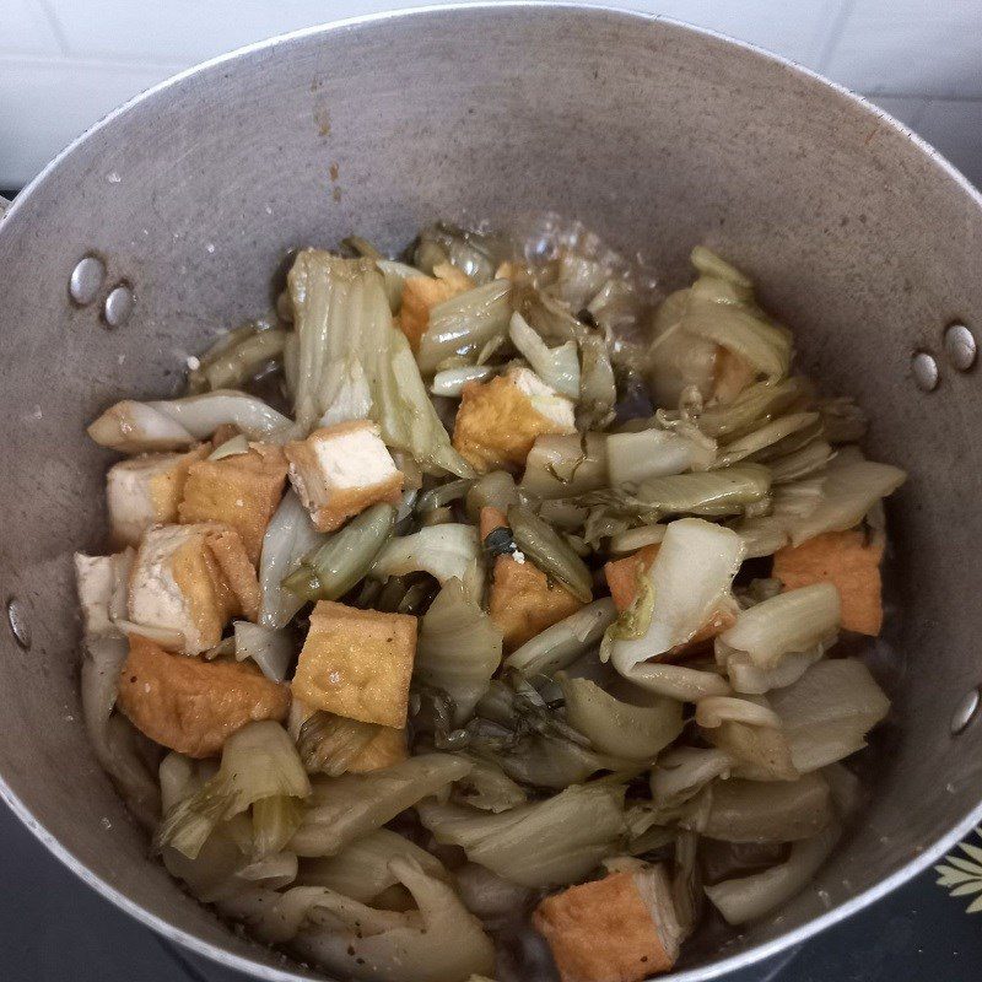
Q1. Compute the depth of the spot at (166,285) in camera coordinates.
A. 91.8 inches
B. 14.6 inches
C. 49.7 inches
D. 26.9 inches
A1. B

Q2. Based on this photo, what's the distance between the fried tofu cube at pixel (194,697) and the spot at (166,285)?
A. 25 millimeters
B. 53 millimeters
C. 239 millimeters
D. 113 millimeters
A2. D

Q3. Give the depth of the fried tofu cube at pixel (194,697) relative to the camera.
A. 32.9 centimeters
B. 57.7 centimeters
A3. A

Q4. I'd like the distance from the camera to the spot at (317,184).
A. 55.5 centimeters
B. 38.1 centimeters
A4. B

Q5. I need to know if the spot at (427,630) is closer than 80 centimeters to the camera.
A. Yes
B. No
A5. A

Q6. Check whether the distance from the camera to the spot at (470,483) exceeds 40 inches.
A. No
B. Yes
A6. A

